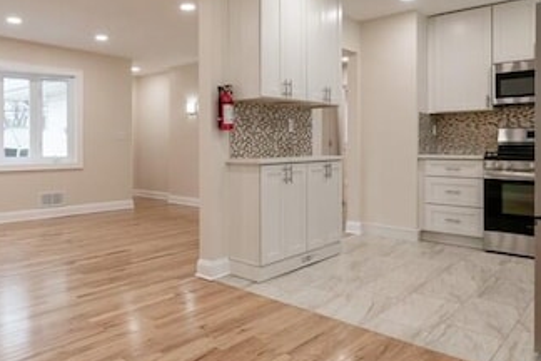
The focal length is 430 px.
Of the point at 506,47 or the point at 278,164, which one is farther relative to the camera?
the point at 506,47

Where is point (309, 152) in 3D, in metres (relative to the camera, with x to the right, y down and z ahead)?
(0.39, -0.33, 5.01)

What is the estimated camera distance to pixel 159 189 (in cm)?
916

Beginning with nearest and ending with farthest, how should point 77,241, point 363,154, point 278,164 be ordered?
point 278,164
point 77,241
point 363,154

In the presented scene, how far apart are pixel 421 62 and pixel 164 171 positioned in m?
5.54

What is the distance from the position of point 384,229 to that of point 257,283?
262cm

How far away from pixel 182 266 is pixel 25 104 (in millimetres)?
4381

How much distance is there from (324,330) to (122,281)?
1.74 meters

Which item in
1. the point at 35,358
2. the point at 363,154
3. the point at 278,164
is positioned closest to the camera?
the point at 35,358

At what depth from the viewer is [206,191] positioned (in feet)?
12.3

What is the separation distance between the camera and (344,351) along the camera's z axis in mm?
2589

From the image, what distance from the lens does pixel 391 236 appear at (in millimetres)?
5759

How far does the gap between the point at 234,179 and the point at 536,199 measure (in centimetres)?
211

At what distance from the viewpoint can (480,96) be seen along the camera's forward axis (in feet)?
17.6

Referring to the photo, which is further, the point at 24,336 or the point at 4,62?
the point at 4,62

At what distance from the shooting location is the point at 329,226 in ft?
15.1

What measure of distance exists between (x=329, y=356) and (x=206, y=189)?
1755 millimetres

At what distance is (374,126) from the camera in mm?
5790

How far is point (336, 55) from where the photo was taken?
4.57 m

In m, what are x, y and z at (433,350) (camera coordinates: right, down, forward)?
(0.89, 0.95, 2.70)

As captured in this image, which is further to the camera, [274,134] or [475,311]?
[274,134]

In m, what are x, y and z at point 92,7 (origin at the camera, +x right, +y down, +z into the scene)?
(-2.09, -2.02, 4.65)

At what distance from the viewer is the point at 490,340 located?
2.88 meters
